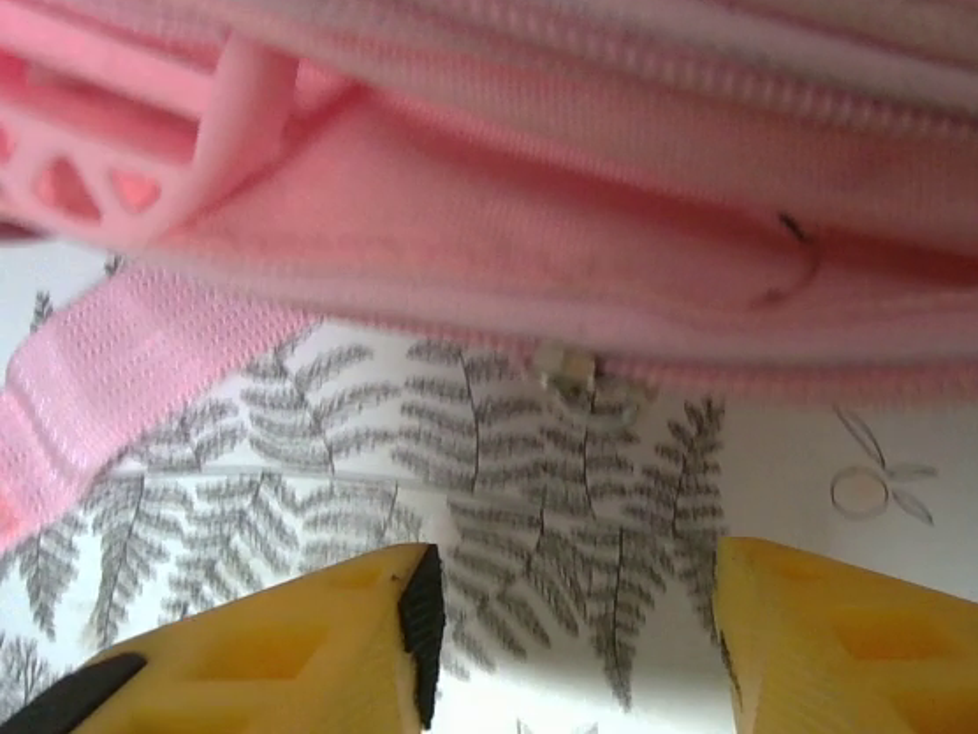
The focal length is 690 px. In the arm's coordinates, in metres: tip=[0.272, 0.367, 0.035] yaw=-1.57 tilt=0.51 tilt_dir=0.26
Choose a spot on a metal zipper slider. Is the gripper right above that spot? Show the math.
Metal zipper slider: pixel (595, 400)
Going straight down, the gripper lands at: (592, 536)
Offset right in the picture ≈ 0.002 m
Offset up in the picture ≈ 0.022 m
Picture right, in the arm's axes = (cos(yaw), sin(yaw)) = (cos(-1.57), sin(-1.57)) = (0.001, -1.000)
Picture up, in the arm's axes = (-sin(yaw), cos(yaw)) = (1.000, 0.001)
Move = offset right × picture right + offset up × picture up = 0.002 × (0.001, -1.000) + 0.022 × (1.000, 0.001) = (0.022, -0.002) m
New position = tip + move = (0.272, 0.367) + (0.022, -0.002) = (0.294, 0.365) m
Distance to move = √(0.022² + (-0.002)²) = 0.022 m
Lined up (within 0.02 m)? 0.022 ≥ 0.02, so no
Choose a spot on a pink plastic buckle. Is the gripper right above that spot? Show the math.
Pink plastic buckle: pixel (124, 136)
Going straight down, the gripper lands at: (592, 536)
Offset right in the picture ≈ -0.043 m
Offset up in the picture ≈ 0.053 m
Picture right, in the arm's axes = (cos(yaw), sin(yaw)) = (cos(-1.57), sin(-1.57)) = (0.001, -1.000)
Picture up, in the arm's axes = (-sin(yaw), cos(yaw)) = (1.000, 0.001)
Move = offset right × picture right + offset up × picture up = -0.043 × (0.001, -1.000) + 0.053 × (1.000, 0.001) = (0.053, 0.043) m
New position = tip + move = (0.272, 0.367) + (0.053, 0.043) = (0.325, 0.410) m
Distance to move = √(0.053² + 0.043²) = 0.068 m
Lined up (within 0.02 m)? 0.068 ≥ 0.02, so no
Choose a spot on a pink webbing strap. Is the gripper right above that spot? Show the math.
Pink webbing strap: pixel (118, 359)
Going straight down, the gripper lands at: (592, 536)
Offset right in the picture ≈ -0.084 m
Offset up in the picture ≈ 0.029 m
Picture right, in the arm's axes = (cos(yaw), sin(yaw)) = (cos(-1.57), sin(-1.57)) = (0.001, -1.000)
Picture up, in the arm's axes = (-sin(yaw), cos(yaw)) = (1.000, 0.001)
Move = offset right × picture right + offset up × picture up = -0.084 × (0.001, -1.000) + 0.029 × (1.000, 0.001) = (0.029, 0.084) m
New position = tip + move = (0.272, 0.367) + (0.029, 0.084) = (0.301, 0.451) m
Distance to move = √(0.029² + 0.084²) = 0.089 m
Lined up (within 0.02 m)? 0.089 ≥ 0.02, so no
